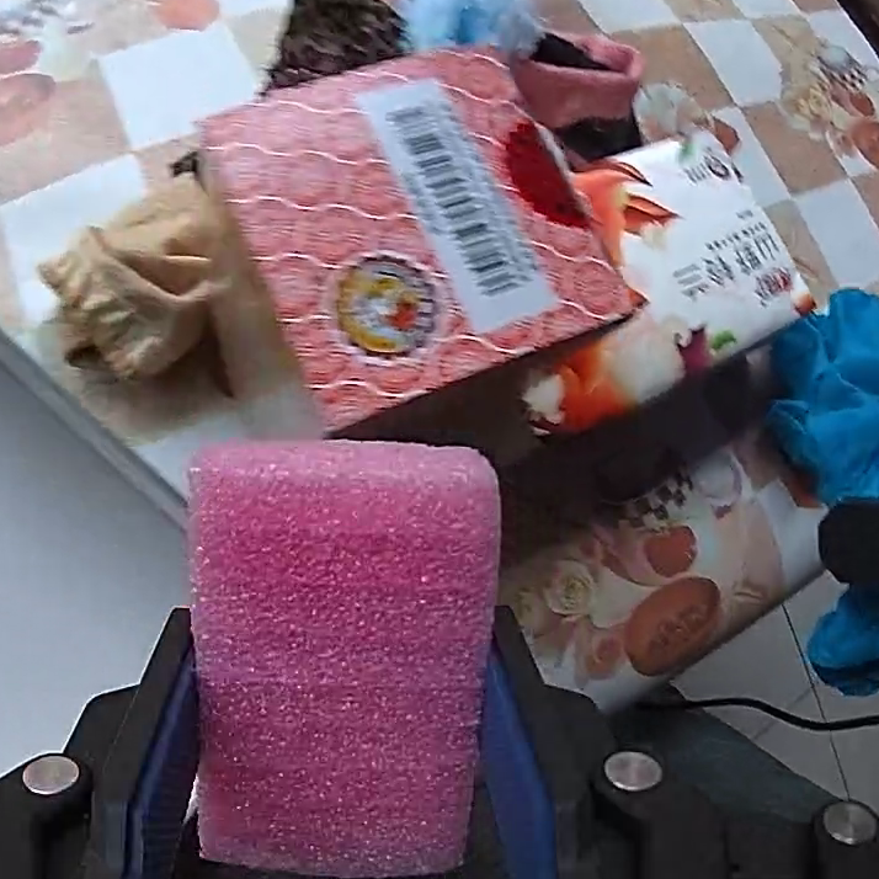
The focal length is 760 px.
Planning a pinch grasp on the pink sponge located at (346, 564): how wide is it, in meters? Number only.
0.041

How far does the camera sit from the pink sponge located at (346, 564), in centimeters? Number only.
10.1

